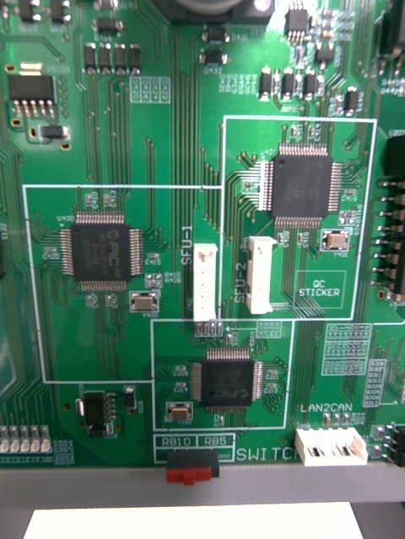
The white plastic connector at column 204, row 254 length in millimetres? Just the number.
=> 13
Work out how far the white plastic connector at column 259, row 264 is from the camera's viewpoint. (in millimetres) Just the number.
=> 55
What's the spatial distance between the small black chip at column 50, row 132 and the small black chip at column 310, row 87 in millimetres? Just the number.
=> 41
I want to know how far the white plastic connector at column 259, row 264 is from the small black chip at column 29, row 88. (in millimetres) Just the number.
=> 44
